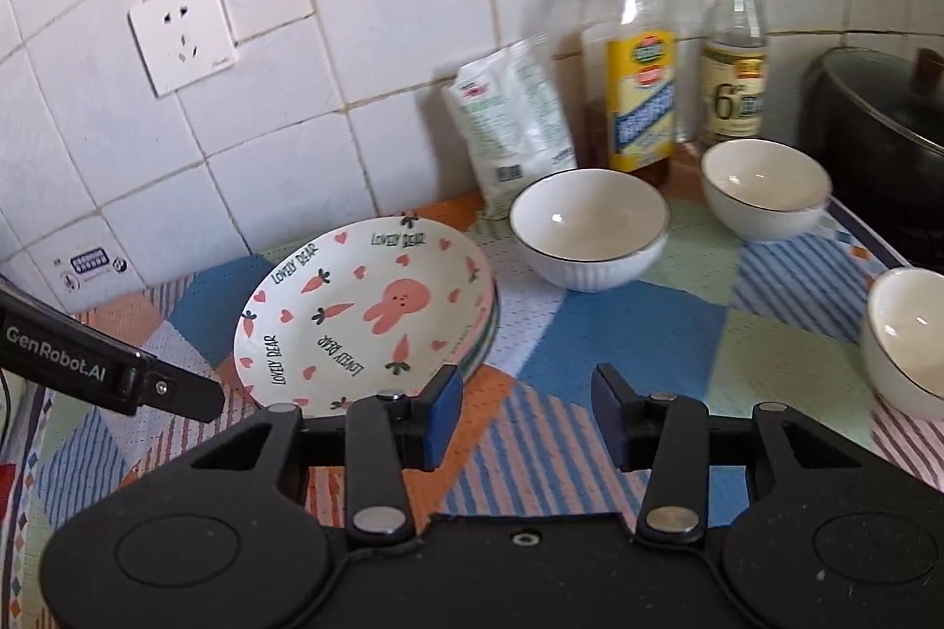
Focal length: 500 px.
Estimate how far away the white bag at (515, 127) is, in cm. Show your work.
Real size: about 9.3 cm
Opposite edges: (466, 144), (563, 112)
Apparent size = sqrt((563 - 466)^2 + (144 - 112)^2) = 102 px
Depth = focal length * real size / apparent size = 500 * 9.3 / 102 = 45.6 cm
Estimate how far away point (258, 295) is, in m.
0.356
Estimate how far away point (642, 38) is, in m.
0.373
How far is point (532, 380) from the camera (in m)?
0.329
